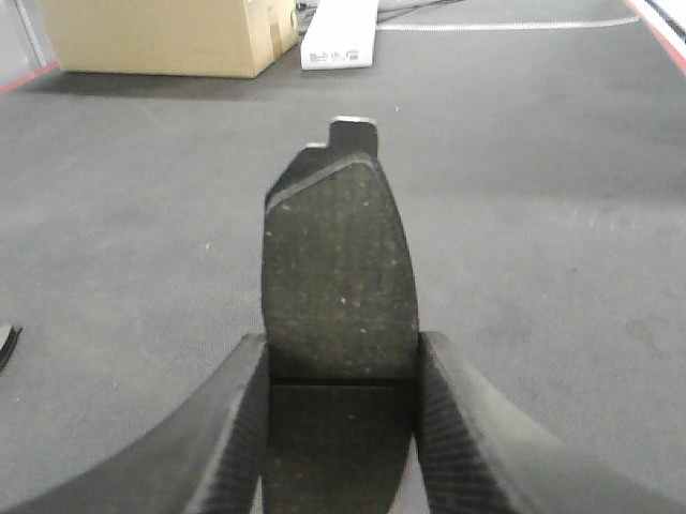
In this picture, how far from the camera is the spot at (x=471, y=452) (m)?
The depth is 0.08 m.
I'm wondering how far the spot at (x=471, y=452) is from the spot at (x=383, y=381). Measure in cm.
Just about 4 cm.
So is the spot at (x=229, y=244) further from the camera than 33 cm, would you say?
yes
